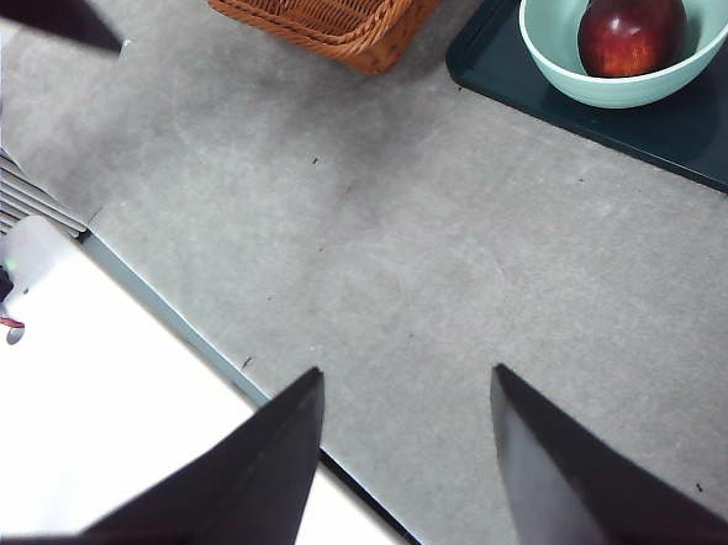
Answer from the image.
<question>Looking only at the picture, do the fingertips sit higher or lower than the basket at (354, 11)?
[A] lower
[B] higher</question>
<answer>[A] lower</answer>
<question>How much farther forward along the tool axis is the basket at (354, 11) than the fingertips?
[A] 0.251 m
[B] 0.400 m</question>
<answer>[B] 0.400 m</answer>
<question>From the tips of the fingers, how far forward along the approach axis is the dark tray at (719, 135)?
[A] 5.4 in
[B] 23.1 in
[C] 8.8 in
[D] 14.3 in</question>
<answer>[C] 8.8 in</answer>
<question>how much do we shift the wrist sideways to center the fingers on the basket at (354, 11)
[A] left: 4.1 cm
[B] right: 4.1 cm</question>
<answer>[A] left: 4.1 cm</answer>
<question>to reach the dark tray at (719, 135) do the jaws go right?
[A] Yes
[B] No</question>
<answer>[A] Yes</answer>
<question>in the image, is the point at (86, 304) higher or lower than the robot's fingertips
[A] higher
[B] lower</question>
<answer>[A] higher</answer>
